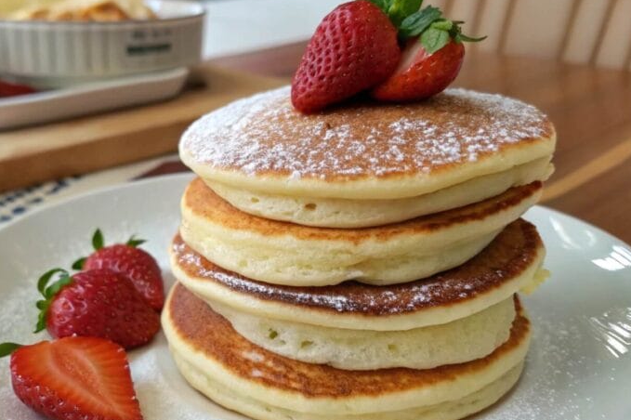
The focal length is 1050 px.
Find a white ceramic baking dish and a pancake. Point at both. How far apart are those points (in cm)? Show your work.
White ceramic baking dish: pixel (85, 43), depth ≈ 60.6 cm
Pancake: pixel (374, 301), depth ≈ 31.9 cm
Offset in the image plane ≈ 18.2 cm
Depth offset = 60.6 - 31.9 = 28.7 cm
Straight-line distance = √(offset in the image plane² + depth offset²) = √(18.2² + 28.7²) = 34.0 cm
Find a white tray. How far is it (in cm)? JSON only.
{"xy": [17, 105], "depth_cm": 54.1}
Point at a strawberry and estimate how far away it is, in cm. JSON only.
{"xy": [77, 384], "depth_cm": 31.4}
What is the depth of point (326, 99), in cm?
34.2
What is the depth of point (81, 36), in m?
0.604
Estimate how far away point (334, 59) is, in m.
0.334
